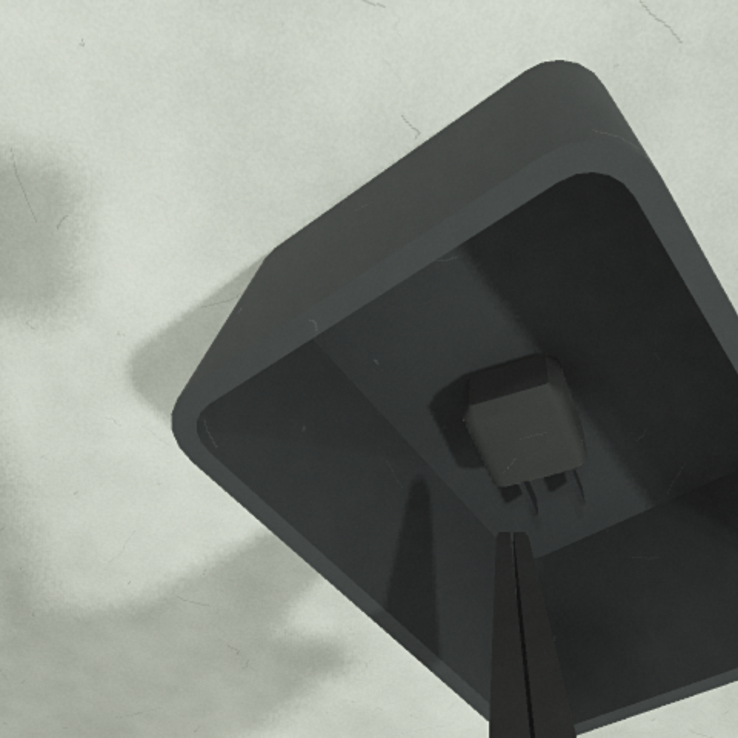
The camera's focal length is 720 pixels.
Which is closest to the gripper fingers — the point at [65, 43] or the bin seen at [644, 378]?

the bin seen at [644, 378]

